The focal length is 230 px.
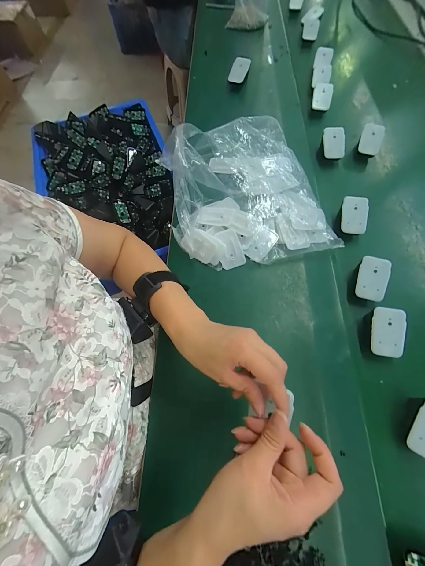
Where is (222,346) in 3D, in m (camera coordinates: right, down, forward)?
(0.009, 0.062, 0.219)

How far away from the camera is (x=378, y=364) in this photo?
0.34 metres

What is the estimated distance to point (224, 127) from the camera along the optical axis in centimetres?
41.4

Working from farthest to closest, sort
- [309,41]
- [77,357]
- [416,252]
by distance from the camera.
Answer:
[309,41] → [416,252] → [77,357]

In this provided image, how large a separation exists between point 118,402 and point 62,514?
7.1 centimetres

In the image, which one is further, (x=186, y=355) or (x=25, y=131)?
(x=25, y=131)

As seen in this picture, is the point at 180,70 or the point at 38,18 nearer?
the point at 180,70

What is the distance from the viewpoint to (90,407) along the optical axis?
183 millimetres

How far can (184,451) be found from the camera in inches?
12.40

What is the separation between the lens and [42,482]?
0.498 ft

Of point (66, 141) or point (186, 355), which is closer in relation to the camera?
point (186, 355)

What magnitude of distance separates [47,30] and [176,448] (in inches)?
98.18

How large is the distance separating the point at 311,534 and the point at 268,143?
0.59 metres

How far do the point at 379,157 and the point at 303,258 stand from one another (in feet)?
0.96

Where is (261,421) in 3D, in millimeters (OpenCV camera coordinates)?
(48, 136, 221)

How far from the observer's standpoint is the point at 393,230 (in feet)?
1.35

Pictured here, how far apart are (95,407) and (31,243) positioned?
14.2cm

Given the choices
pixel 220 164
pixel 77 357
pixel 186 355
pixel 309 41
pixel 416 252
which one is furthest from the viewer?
pixel 309 41

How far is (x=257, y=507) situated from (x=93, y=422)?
0.468ft

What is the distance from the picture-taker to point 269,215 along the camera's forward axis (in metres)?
0.37

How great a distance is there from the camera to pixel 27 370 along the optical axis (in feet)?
0.49

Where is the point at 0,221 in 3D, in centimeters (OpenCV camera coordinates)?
(-15.3, -4.5, 16.3)

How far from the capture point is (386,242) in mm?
402
